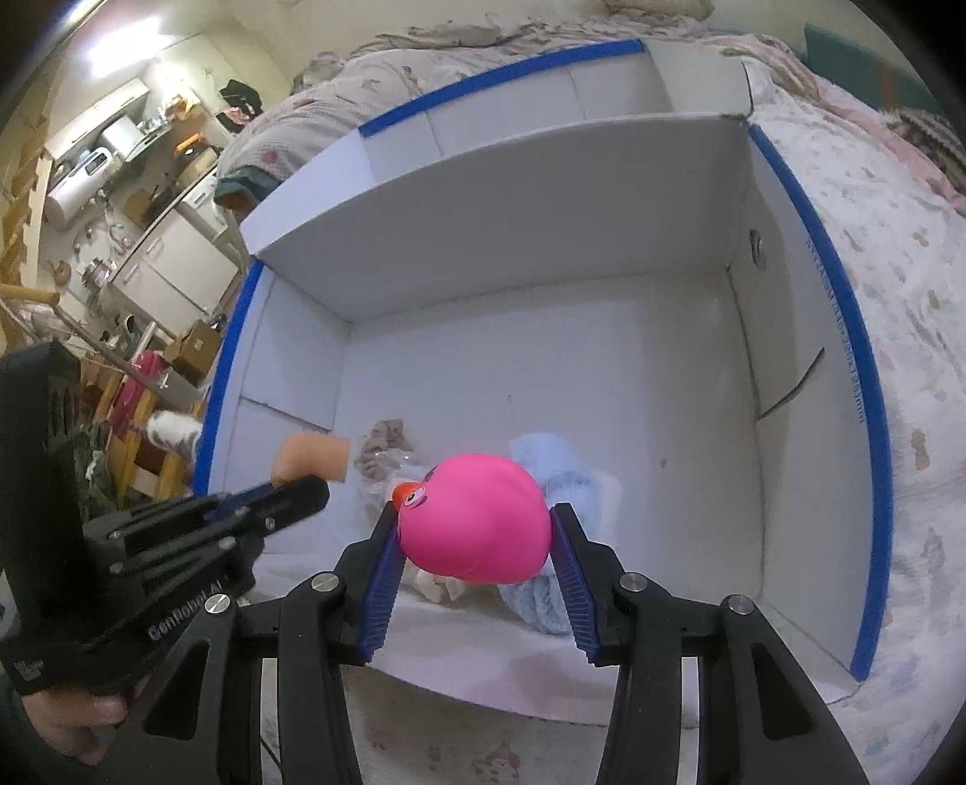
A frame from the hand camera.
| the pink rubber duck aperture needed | 0.044 m |
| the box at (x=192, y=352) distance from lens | 1.601 m |
